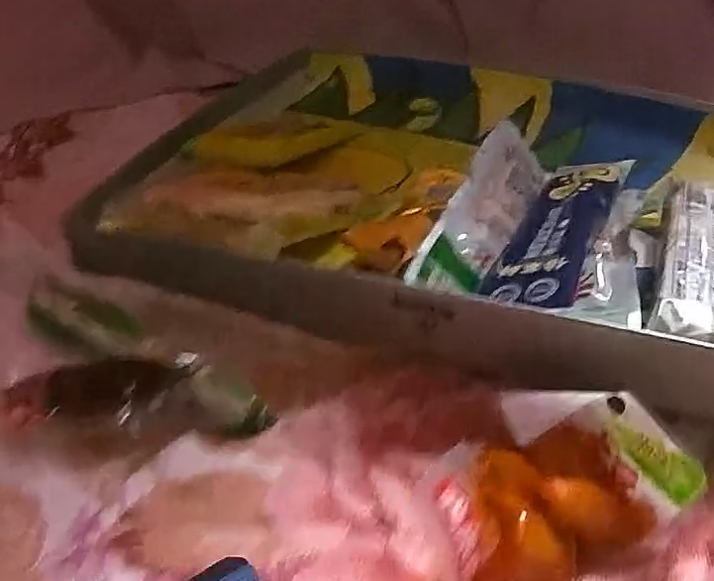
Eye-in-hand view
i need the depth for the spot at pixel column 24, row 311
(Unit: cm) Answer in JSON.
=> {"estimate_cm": 32.9}
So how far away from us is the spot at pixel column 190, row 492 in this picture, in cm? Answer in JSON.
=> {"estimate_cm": 25.0}
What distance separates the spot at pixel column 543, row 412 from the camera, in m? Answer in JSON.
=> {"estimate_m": 0.235}
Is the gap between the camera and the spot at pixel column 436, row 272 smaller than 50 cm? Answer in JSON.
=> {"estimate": true}
